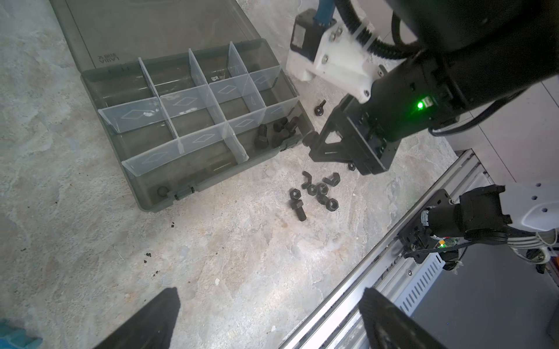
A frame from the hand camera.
How far in front of the end effector tip, along its axis, is the screw at pixel (319, 110)?
=> 0.39 m
Does reaching the screw at pixel (319, 110) mean moving the hand left or right?
=> Right
